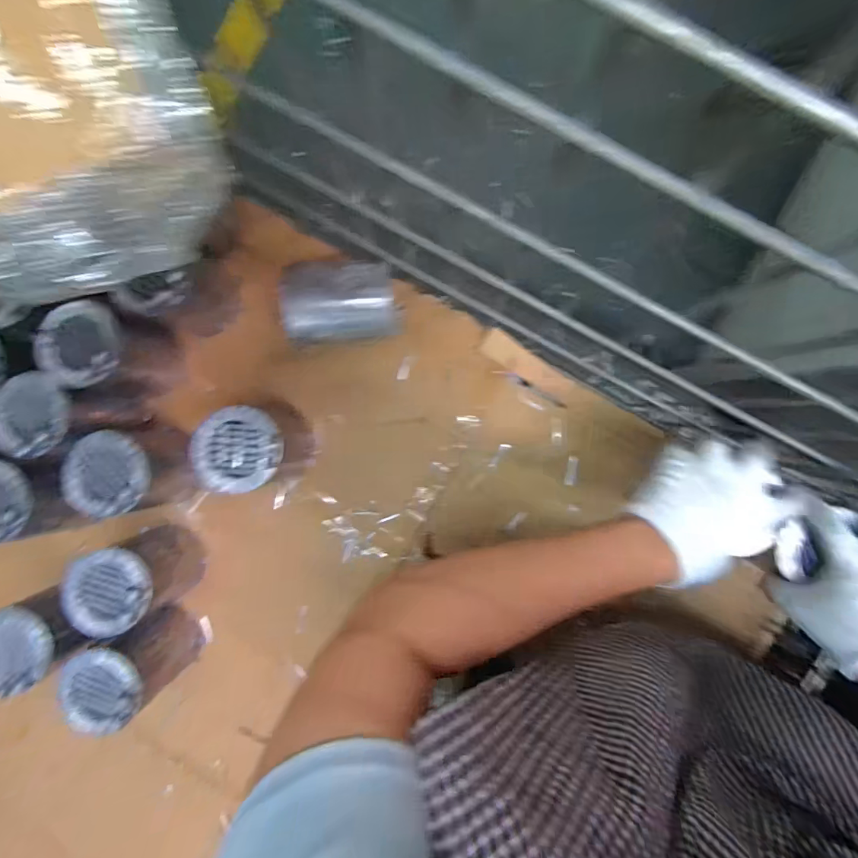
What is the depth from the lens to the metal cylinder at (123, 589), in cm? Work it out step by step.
Edges: (62, 610), (205, 552)
Actual size across the view ~ 17.3 cm
Size in the image = sqrt((205 - 62)**2 + (610 - 552)**2) = 154 px
Focal length ~ 450 px
Depth = focal length * actual size / size in the image = 450 * 17.3 / 154 = 50.6 cm
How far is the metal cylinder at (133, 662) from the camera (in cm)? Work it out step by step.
Edges: (65, 722), (185, 609)
Actual size across the view ~ 18.1 cm
Size in the image = sqrt((185 - 65)**2 + (722 - 609)**2) = 165 px
Depth = focal length * actual size / size in the image = 450 * 18.1 / 165 = 49.4 cm
